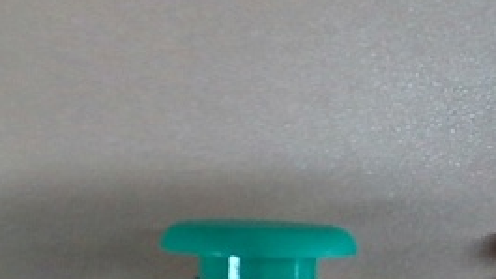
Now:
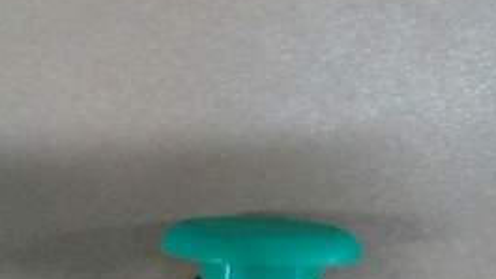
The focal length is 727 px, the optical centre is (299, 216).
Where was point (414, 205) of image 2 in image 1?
hidden
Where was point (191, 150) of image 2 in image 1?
[35, 230]
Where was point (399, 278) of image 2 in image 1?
out of view
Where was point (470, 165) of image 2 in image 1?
hidden
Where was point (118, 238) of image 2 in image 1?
out of view
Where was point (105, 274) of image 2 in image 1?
out of view
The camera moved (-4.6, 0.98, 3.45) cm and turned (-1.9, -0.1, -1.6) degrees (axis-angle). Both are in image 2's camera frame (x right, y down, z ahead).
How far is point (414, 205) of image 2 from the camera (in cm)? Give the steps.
Same point in image 1: hidden, so can't triangulate
Depth ~ 15.8 cm
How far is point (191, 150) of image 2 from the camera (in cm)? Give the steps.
Same point in image 1: (35, 230)
Lens distortion: small
Corrected for the turn = (35, 230) rotated by (1.9, 0.1, 1.6) degrees = (36, 199)
Parallax in x = 36 - 191 = -155 px
Pixels from centre = 36 - 299 = -263 px
Depth = (focal length * move right - pixels from centre * move ahead) / parallax = (727 * (-4.6) - (-263) * 3.45) / (-155) = (-3344.2 - (-907.35)) / (-155) = -2436.85 / (-155) = 15.7 cm
